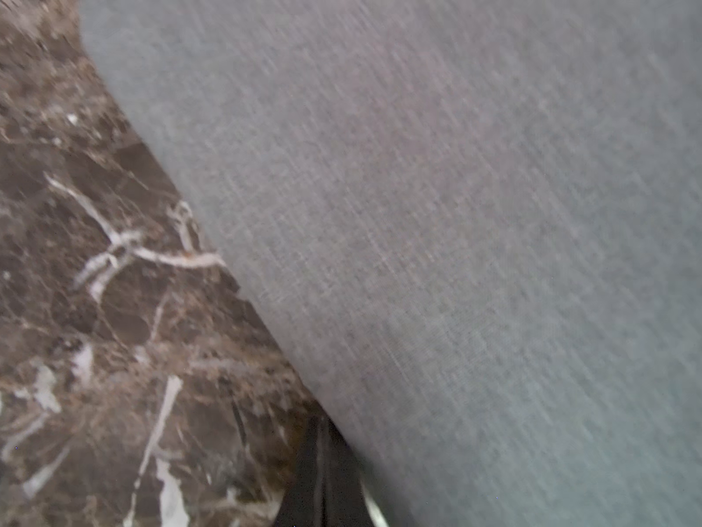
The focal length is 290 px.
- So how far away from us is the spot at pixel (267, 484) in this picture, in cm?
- Somewhere near 11.1 centimetres.
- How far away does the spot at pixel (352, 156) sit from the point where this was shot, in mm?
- It's about 93 millimetres away.
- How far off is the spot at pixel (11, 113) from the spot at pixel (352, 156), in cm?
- Looks like 16.2 centimetres.
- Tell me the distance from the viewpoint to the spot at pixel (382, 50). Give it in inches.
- I'd estimate 3.7 inches.
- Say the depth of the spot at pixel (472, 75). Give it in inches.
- Roughly 3.6 inches.
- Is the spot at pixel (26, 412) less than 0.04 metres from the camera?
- no
